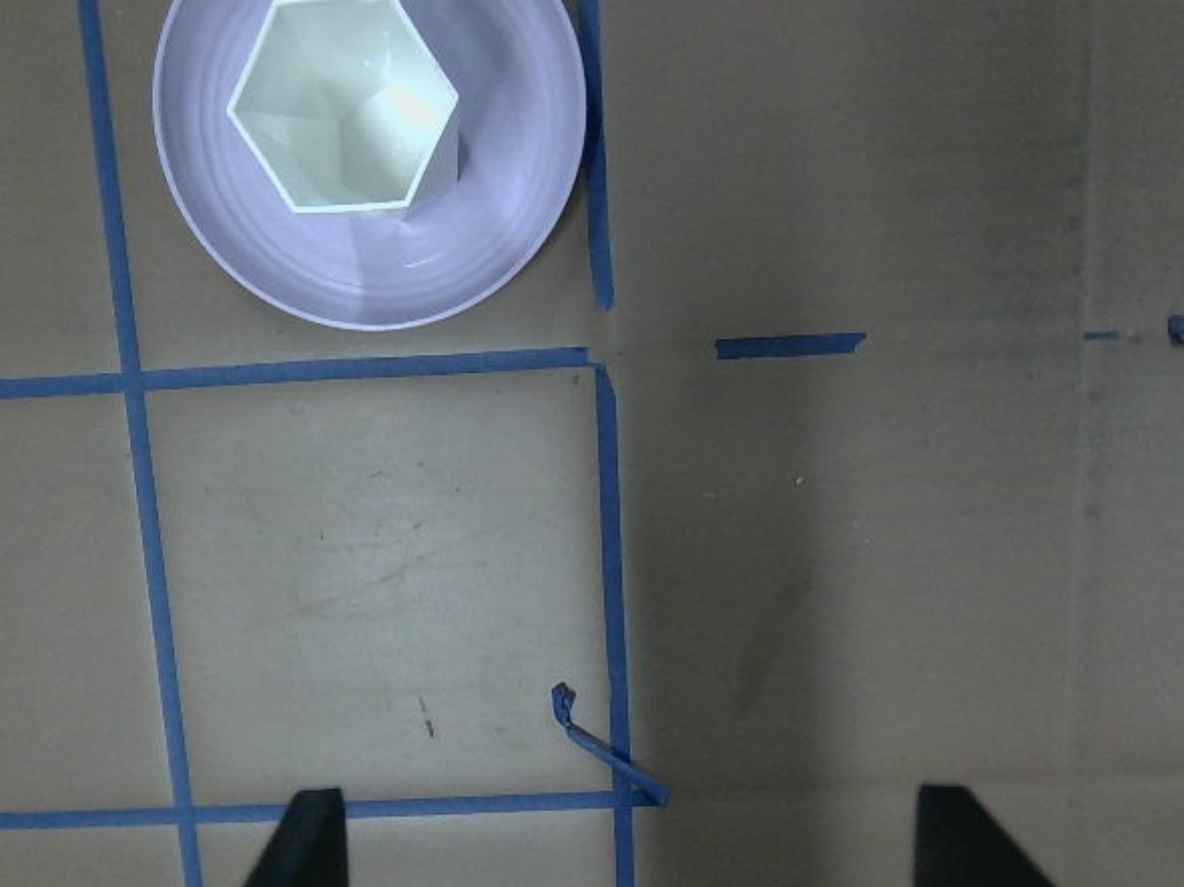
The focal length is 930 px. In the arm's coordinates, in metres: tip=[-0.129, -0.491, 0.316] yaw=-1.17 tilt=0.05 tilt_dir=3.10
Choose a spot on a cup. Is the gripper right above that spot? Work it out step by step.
Cup: at (342, 91)
Where the gripper would land: (602, 479)
Error right in the image ≈ -0.118 m
Error up in the image ≈ 0.186 m
Image right, in the arm's axes = (cos(yaw), sin(yaw)) = (cos(-1.17), sin(-1.17)) = (0.390, -0.921)
Image up, in the arm's axes = (-sin(yaw), cos(yaw)) = (0.921, 0.390)
Move = error right × image right + error up × image up = -0.118 × (0.390, -0.921) + 0.186 × (0.921, 0.390) = (0.125, 0.181) m
New position = tip + move = (-0.129, -0.491) + (0.125, 0.181) = (-0.004, -0.310) m
Length of the move = √(0.125² + 0.181²) = 0.220 m
Lined up (within 0.02 m)? 0.220 ≥ 0.02, so no
